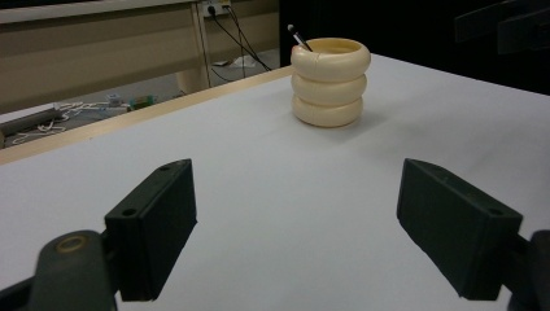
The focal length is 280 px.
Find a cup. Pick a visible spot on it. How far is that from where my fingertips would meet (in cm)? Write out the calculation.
Where the fingertips would meet: at (299, 174), depth ≈ 11.4 cm
Cup: at (328, 77), depth ≈ 34.3 cm
Ahead = object depth - fingertip depth = 34.3 - 11.4 = 22.9 cm
Right of the fingertips ≈ 5.6 cm
Down from the fingertips ≈ -10.3 cm
Distance = √(ahead² + right² + down²) = √(22.9² + 5.6² + (-10.3)²) = 25.7 cm
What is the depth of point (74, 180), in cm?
31.0
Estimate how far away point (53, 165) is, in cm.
33.6
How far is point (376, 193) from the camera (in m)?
0.284
